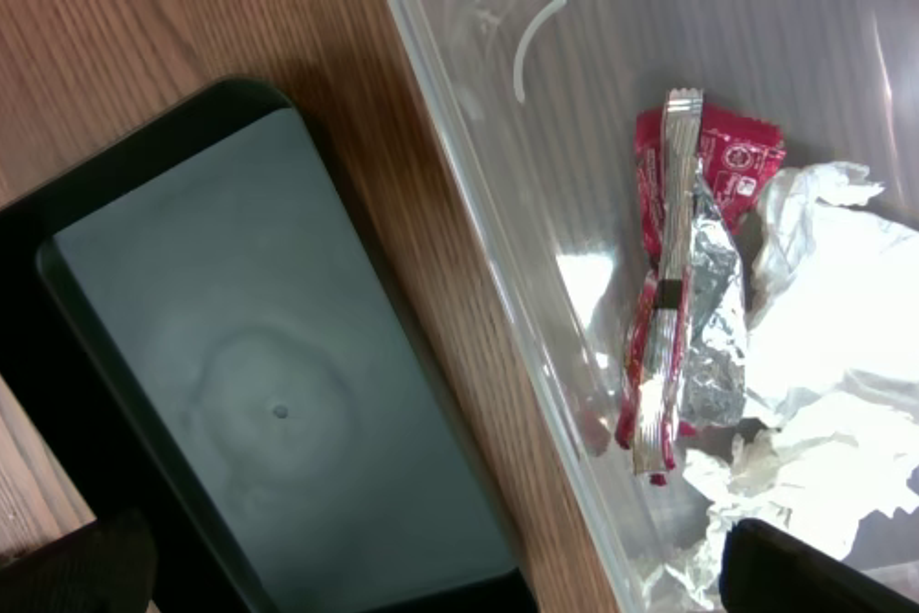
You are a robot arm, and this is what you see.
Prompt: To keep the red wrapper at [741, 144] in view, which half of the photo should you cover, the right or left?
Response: left

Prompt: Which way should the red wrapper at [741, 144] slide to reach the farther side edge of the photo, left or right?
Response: left

